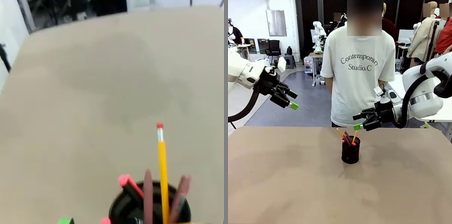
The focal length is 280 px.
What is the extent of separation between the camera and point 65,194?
40.7 centimetres

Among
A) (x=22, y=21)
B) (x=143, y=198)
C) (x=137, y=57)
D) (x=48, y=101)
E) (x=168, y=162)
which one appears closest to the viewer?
(x=143, y=198)

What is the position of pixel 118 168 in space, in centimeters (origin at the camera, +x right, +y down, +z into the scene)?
(1.0, 8.8, 41.9)

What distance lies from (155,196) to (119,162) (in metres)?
0.146

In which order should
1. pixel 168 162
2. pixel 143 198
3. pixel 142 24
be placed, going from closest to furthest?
pixel 143 198 < pixel 168 162 < pixel 142 24

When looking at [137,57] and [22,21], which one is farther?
[22,21]

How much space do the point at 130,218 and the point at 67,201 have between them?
5.98 inches

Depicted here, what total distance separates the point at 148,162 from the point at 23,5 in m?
2.807

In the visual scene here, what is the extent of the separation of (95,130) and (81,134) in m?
0.025

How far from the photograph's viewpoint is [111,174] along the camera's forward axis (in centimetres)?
41.6

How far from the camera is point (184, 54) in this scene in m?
0.602

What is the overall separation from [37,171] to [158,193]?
0.240 meters

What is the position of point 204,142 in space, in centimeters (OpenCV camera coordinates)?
(14.8, 4.7, 42.2)

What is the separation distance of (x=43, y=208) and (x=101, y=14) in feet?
5.492

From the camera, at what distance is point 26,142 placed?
0.499m

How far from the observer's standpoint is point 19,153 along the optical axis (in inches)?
19.04

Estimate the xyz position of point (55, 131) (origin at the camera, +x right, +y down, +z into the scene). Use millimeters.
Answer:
(-105, 35, 504)

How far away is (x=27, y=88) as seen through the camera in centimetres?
61.8

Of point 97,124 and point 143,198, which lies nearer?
point 143,198

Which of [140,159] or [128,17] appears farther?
[128,17]

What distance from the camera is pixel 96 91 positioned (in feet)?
1.842

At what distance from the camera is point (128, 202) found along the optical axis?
0.282 meters

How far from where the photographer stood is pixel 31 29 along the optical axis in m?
2.824
